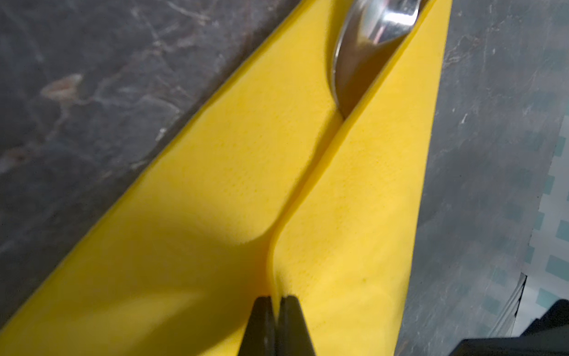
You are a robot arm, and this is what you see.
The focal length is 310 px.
i need the depth for the spot at pixel (x=348, y=223) 11.3 cm
closer to camera: the spot at pixel (x=568, y=232) or the spot at pixel (x=352, y=47)? the spot at pixel (x=352, y=47)
Can you tell me whether the spot at pixel (x=480, y=39) or the spot at pixel (x=63, y=305) is closer to the camera? the spot at pixel (x=63, y=305)
Report the depth value at the spot at pixel (x=119, y=120). 6.2 cm
